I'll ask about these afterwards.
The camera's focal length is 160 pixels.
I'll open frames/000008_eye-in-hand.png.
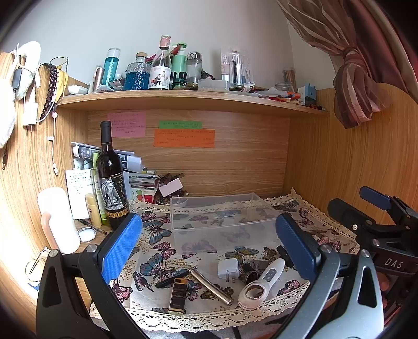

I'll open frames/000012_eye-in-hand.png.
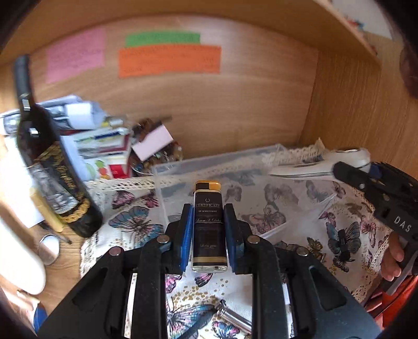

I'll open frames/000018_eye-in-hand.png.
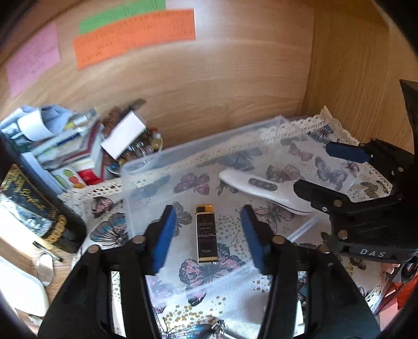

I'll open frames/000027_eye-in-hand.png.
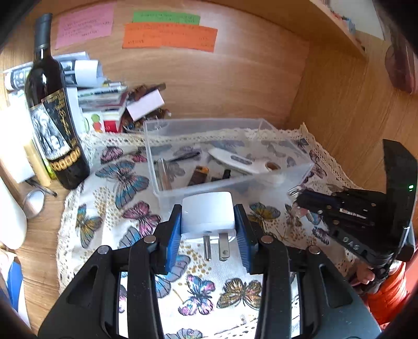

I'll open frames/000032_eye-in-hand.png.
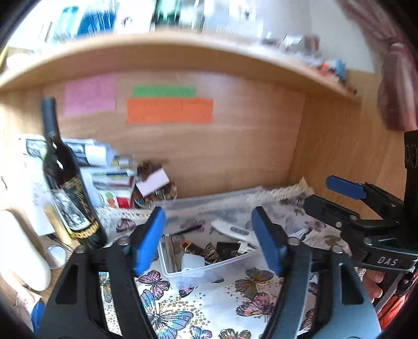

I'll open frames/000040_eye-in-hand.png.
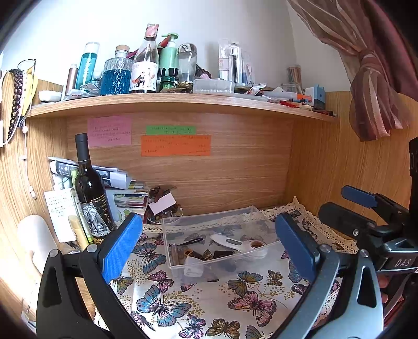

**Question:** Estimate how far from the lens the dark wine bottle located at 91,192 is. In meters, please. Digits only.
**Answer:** 0.248

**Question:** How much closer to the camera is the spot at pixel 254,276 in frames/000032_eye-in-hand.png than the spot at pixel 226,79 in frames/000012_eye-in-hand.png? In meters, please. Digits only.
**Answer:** 0.086

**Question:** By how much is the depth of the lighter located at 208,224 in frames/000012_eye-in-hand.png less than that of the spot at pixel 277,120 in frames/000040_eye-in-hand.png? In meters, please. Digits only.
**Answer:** 0.411

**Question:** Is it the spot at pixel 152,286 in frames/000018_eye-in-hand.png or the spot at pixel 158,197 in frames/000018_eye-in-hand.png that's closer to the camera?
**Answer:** spot at pixel 152,286 in frames/000018_eye-in-hand.png

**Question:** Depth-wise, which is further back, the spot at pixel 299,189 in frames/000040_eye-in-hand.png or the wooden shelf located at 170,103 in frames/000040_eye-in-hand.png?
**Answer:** spot at pixel 299,189 in frames/000040_eye-in-hand.png

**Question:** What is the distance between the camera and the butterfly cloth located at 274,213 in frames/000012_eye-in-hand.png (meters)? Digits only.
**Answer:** 0.259

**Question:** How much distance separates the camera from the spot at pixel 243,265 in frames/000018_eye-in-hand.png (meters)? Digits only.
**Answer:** 0.157

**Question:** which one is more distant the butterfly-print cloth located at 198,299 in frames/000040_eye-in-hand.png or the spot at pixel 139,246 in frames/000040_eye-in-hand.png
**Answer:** spot at pixel 139,246 in frames/000040_eye-in-hand.png

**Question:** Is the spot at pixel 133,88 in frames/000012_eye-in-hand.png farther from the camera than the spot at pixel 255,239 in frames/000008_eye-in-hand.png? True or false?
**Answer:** false

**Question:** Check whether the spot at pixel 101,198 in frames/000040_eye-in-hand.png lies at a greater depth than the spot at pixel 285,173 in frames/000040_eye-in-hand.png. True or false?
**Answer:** false

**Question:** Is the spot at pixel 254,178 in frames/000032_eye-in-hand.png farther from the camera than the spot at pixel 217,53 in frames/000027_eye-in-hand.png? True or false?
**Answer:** true

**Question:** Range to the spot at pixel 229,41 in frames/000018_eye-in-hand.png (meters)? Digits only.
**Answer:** 0.226

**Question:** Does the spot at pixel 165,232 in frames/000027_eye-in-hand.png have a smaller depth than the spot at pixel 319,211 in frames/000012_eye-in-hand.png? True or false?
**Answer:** true

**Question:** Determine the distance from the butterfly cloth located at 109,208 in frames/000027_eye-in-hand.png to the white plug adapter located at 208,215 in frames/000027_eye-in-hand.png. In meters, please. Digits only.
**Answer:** 0.169

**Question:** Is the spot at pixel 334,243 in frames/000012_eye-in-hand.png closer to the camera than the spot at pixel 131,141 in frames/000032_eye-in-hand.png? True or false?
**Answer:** true

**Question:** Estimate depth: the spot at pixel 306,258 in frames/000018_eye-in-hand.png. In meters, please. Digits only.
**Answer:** 0.062

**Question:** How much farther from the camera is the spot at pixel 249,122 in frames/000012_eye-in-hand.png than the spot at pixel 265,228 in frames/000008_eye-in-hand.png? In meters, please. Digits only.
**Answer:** 0.056

